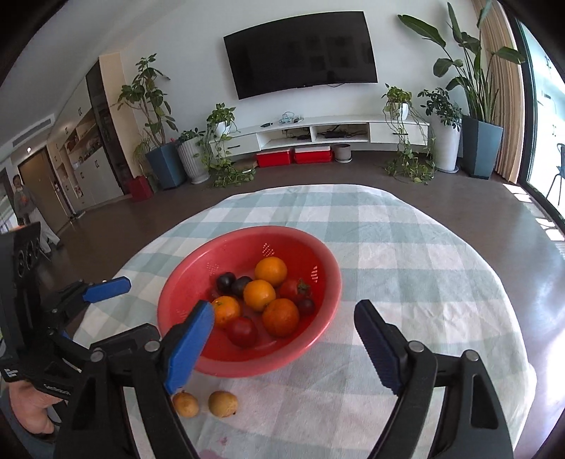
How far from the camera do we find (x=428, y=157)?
1541 mm

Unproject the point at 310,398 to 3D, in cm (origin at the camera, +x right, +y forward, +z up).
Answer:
(2.5, 15.9, -13.8)

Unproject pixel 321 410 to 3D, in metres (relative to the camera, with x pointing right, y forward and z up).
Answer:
(0.034, 0.147, -0.145)

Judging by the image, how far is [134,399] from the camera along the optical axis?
0.530 ft

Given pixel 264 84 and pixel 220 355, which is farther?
pixel 264 84

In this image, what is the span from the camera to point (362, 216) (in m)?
0.360

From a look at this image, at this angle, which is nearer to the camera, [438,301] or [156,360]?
[156,360]

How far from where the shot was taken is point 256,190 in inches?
67.71

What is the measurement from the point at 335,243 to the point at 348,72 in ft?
6.387

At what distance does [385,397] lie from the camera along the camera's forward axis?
14.2cm

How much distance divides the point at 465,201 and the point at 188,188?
259.1cm

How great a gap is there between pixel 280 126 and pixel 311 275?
1.846 meters

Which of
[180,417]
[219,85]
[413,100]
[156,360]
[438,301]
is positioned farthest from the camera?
[219,85]

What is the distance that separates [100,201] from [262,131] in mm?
3452

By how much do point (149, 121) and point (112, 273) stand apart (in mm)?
1819

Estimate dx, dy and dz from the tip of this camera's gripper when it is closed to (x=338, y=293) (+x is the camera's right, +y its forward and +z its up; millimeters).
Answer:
(47, 51, -6)

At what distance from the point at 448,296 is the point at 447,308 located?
0.061ft

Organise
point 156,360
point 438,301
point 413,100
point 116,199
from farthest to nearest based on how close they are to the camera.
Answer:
point 116,199 > point 413,100 > point 438,301 > point 156,360

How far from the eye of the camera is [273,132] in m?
1.987

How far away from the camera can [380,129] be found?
1.443 m

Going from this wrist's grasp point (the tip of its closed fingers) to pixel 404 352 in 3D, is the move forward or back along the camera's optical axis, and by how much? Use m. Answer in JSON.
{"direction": "back", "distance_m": 0.064}

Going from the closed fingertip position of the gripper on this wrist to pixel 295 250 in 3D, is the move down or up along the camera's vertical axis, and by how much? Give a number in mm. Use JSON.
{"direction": "up", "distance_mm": 30}

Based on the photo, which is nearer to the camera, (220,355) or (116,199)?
(220,355)

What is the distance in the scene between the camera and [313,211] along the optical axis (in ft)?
1.307

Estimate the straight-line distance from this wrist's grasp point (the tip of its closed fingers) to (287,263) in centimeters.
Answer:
14.7

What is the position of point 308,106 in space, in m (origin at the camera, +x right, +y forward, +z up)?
(0.246, 1.775, 1.347)

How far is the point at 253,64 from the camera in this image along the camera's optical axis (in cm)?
151.7
